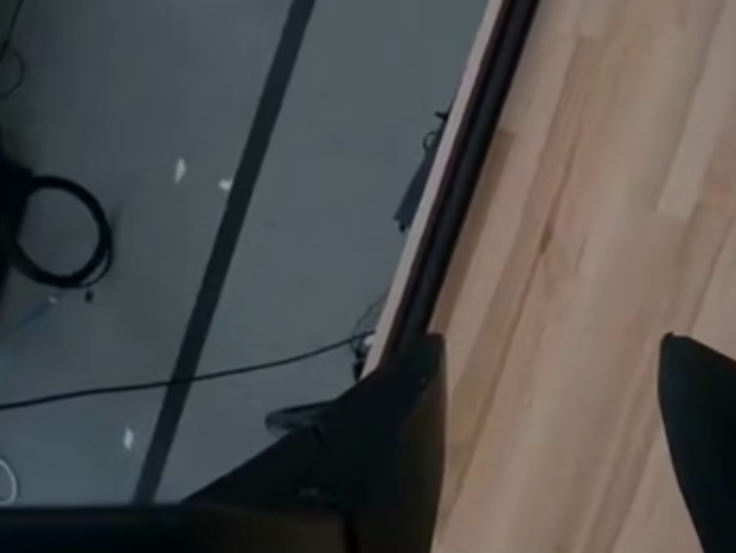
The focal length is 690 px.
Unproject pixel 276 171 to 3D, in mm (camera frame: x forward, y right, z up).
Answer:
(1732, -214, 255)

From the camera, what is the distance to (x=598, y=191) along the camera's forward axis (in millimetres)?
453

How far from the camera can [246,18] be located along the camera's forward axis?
6.009 ft

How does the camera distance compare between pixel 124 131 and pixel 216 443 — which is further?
pixel 124 131

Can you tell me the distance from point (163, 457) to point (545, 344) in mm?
1579

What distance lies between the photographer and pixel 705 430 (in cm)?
8.3

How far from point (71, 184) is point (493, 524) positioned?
178.7cm

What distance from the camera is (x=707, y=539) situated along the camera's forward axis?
0.09 m

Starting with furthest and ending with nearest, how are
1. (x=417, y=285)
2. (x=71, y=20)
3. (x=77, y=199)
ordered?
(x=71, y=20), (x=77, y=199), (x=417, y=285)

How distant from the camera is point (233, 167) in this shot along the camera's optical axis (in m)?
1.81

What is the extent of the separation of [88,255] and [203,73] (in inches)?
23.24

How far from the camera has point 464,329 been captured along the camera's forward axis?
503 millimetres

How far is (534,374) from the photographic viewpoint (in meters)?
0.47

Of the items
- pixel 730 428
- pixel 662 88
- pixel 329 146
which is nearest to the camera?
pixel 730 428

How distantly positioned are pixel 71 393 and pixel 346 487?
217.7cm

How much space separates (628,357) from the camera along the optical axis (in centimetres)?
43.4

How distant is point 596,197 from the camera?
0.45 metres

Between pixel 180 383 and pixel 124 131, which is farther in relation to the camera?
pixel 124 131

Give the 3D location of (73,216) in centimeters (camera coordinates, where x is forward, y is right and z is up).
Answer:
(208.2, -80.3, 16.9)

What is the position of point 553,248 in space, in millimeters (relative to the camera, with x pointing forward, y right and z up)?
(469, 130, 19)

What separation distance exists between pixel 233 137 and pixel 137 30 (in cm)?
50.8

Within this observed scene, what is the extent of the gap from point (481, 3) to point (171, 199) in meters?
0.96

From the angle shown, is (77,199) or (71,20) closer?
(77,199)
